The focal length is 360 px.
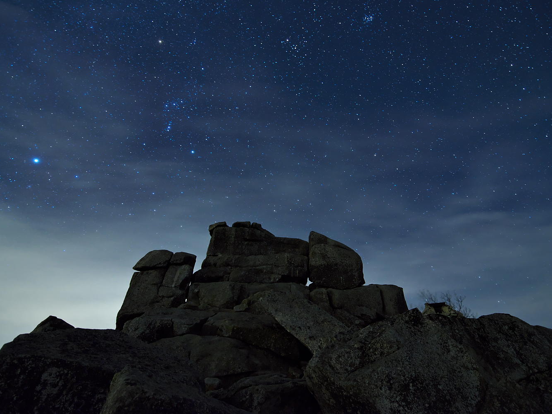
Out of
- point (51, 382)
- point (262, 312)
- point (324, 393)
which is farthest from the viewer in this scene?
point (262, 312)

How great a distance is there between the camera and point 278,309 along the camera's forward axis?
22.7 feet

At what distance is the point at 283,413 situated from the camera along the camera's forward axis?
4.11m

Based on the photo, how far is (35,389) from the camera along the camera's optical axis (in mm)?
3072

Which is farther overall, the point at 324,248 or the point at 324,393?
the point at 324,248

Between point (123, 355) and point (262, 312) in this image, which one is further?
point (262, 312)

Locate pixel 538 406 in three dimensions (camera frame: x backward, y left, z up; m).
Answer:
(-3.58, -2.64, -2.02)

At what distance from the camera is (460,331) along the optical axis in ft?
13.5

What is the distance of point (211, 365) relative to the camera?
20.2ft

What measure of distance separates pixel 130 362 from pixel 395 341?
2.71 metres

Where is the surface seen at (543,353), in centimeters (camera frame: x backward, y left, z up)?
(-415, -312, -172)

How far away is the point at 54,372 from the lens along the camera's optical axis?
10.3 ft

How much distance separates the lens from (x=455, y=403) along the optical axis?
130 inches

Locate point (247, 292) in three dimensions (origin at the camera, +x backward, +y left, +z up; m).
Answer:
(-10.32, 0.81, -2.48)

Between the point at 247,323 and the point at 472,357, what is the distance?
4.57 m

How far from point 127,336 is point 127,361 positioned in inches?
35.7

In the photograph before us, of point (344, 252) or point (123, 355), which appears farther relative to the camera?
point (344, 252)

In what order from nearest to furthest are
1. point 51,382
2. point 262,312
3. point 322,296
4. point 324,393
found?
point 51,382
point 324,393
point 262,312
point 322,296

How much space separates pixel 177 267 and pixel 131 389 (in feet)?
30.3

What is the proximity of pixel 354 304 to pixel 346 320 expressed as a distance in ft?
2.28

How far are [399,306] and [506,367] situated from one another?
6402mm

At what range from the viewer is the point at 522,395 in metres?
3.63

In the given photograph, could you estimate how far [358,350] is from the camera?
389 cm
